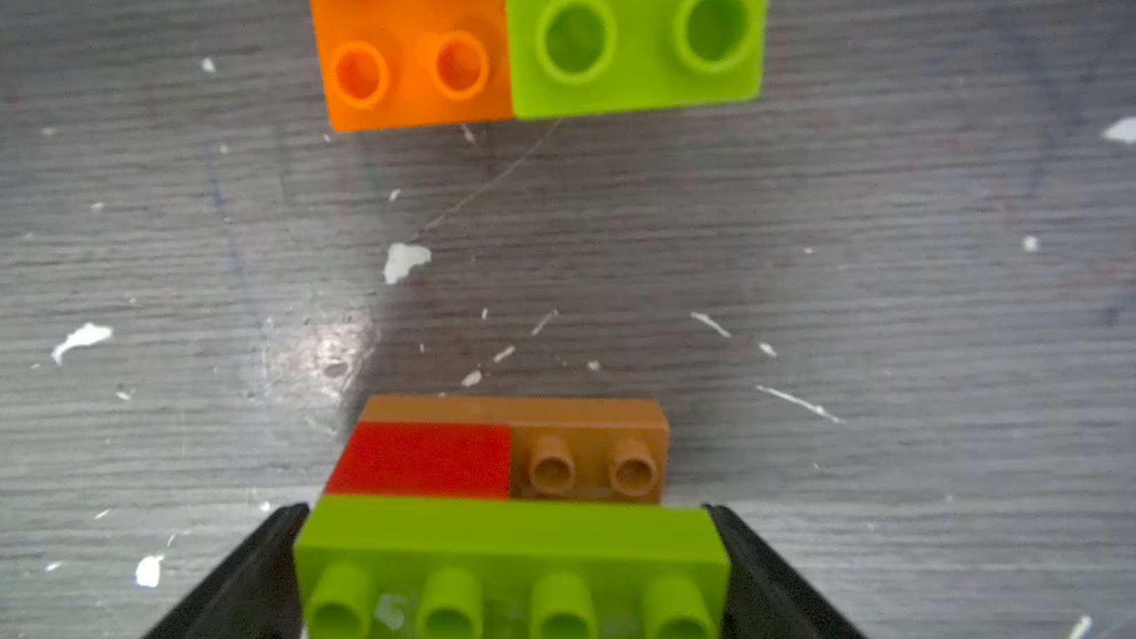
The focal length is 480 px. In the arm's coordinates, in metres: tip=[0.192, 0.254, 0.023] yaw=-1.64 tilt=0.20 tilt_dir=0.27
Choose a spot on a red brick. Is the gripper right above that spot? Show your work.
Red brick: at (423, 461)
Going straight down, the gripper lands at: (520, 527)
Gap right in the image ≈ -0.016 m
Gap up in the image ≈ 0.018 m
Image right, in the arm's axes = (cos(yaw), sin(yaw)) = (cos(-1.64), sin(-1.64)) = (-0.069, -0.998)
Image up, in the arm's axes = (-sin(yaw), cos(yaw)) = (0.998, -0.069)
Move = gap right * image right + gap up * image up = -0.016 * (-0.069, -0.998) + 0.018 * (0.998, -0.069) = (0.019, 0.015) m
New position = tip + move = (0.192, 0.254) + (0.019, 0.015) = (0.211, 0.269) m
Distance to move = sqrt(0.019^2 + 0.015^2) = 0.024 m
Lined up (within 0.02 m)? 0.024 >= 0.02, so no
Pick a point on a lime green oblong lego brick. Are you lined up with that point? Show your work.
Lime green oblong lego brick: at (512, 595)
Going straight down, the gripper lands at: (520, 527)
Gap right in the image ≈ 0.001 m
Gap up in the image ≈ 0.010 m, ignoring height (the point only appears below the landing spot because of the viewpoint)
Image right, in the arm's axes = (cos(yaw), sin(yaw)) = (cos(-1.64), sin(-1.64)) = (-0.069, -0.998)
Image up, in the arm's axes = (-sin(yaw), cos(yaw)) = (0.998, -0.069)
Move = gap right * image right + gap up * image up = 0.001 * (-0.069, -0.998) + 0.010 * (0.998, -0.069) = (0.010, -0.002) m
New position = tip + move = (0.192, 0.254) + (0.010, -0.002) = (0.202, 0.252) m
Distance to move = sqrt(0.010^2 + (-0.002)^2) = 0.010 m
Lined up (within 0.02 m)? 0.010 < 0.02, so yes
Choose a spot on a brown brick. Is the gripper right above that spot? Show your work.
Brown brick: at (591, 453)
Going straight down, the gripper lands at: (520, 527)
Gap right in the image ≈ 0.014 m
Gap up in the image ≈ 0.014 m
Image right, in the arm's axes = (cos(yaw), sin(yaw)) = (cos(-1.64), sin(-1.64)) = (-0.069, -0.998)
Image up, in the arm's axes = (-sin(yaw), cos(yaw)) = (0.998, -0.069)
Move = gap right * image right + gap up * image up = 0.014 * (-0.069, -0.998) + 0.014 * (0.998, -0.069) = (0.013, -0.015) m
New position = tip + move = (0.192, 0.254) + (0.013, -0.015) = (0.205, 0.239) m
Distance to move = sqrt(0.013^2 + (-0.015)^2) = 0.01985 m
Lined up (within 0.02 m)? 0.01985 < 0.02, so yes
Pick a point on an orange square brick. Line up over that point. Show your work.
Orange square brick: at (404, 10)
Going straight down, the gripper lands at: (520, 527)
Gap right in the image ≈ -0.018 m
Gap up in the image ≈ 0.089 m
Image right, in the arm's axes = (cos(yaw), sin(yaw)) = (cos(-1.64), sin(-1.64)) = (-0.069, -0.998)
Image up, in the arm's axes = (-sin(yaw), cos(yaw)) = (0.998, -0.069)
Move = gap right * image right + gap up * image up = -0.018 * (-0.069, -0.998) + 0.089 * (0.998, -0.069) = (0.090, 0.012) m
New position = tip + move = (0.192, 0.254) + (0.090, 0.012) = (0.282, 0.266) m
Distance to move = sqrt(0.090^2 + 0.012^2) = 0.091 m
Already lined up (within 0.02 m)? 0.091 >= 0.02, so no
